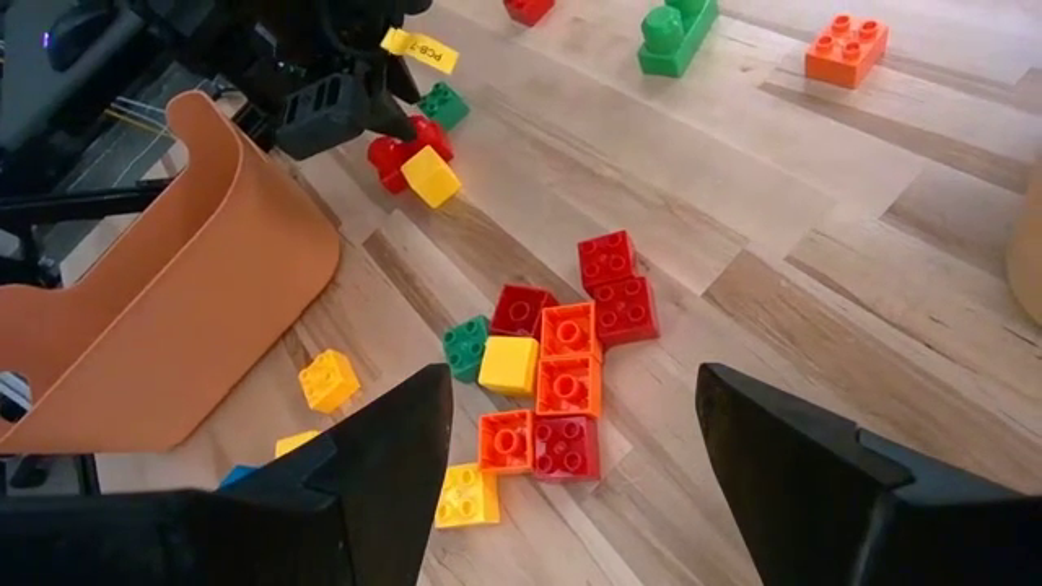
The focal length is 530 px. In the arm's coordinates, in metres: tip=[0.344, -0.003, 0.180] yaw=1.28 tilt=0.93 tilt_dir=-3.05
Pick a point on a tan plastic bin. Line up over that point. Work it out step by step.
Tan plastic bin: pixel (132, 347)
Spot straight below the gripper: (721, 489)
Gap right in the image ~ -0.343 m
Gap up in the image ~ 0.092 m
Image right, in the arm's axes = (cos(yaw), sin(yaw)) = (cos(1.28), sin(1.28)) = (0.287, 0.958)
Image up, in the arm's axes = (-sin(yaw), cos(yaw)) = (-0.958, 0.287)
Move = gap right * image right + gap up * image up = -0.343 * (0.287, 0.958) + 0.092 * (-0.958, 0.287) = (-0.187, -0.302) m
Goal = tip + move = (0.344, -0.003) + (-0.187, -0.302) = (0.157, -0.305) m
Length of the move = sqrt((-0.187)**2 + (-0.302)**2) = 0.355 m
Lined up already (within 0.02 m)? 0.355 >= 0.02, so no
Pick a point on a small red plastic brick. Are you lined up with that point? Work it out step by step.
Small red plastic brick: pixel (565, 433)
Spot straight below the gripper: (721, 489)
Gap right in the image ~ -0.072 m
Gap up in the image ~ 0.029 m
Image right, in the arm's axes = (cos(yaw), sin(yaw)) = (cos(1.28), sin(1.28)) = (0.287, 0.958)
Image up, in the arm's axes = (-sin(yaw), cos(yaw)) = (-0.958, 0.287)
Move = gap right * image right + gap up * image up = -0.072 * (0.287, 0.958) + 0.029 * (-0.958, 0.287) = (-0.048, -0.061) m
Goal = tip + move = (0.344, -0.003) + (-0.048, -0.061) = (0.296, -0.064) m
Length of the move = sqrt((-0.048)**2 + (-0.061)**2) = 0.078 m
Lined up (within 0.02 m)? 0.078 >= 0.02, so no
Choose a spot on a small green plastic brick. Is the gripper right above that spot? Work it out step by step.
Small green plastic brick: pixel (674, 26)
Spot straight below the gripper: (721, 489)
Gap right in the image ~ 0.021 m (measured parallel to the ground, though from here the point appears left of the landing spot)
Gap up in the image ~ 0.287 m
Image right, in the arm's axes = (cos(yaw), sin(yaw)) = (cos(1.28), sin(1.28)) = (0.287, 0.958)
Image up, in the arm's axes = (-sin(yaw), cos(yaw)) = (-0.958, 0.287)
Move = gap right * image right + gap up * image up = 0.021 * (0.287, 0.958) + 0.287 * (-0.958, 0.287) = (-0.269, 0.102) m
Goal = tip + move = (0.344, -0.003) + (-0.269, 0.102) = (0.075, 0.099) m
Length of the move = sqrt((-0.269)**2 + 0.102**2) = 0.288 m
Lined up (within 0.02 m)? 0.288 >= 0.02, so no
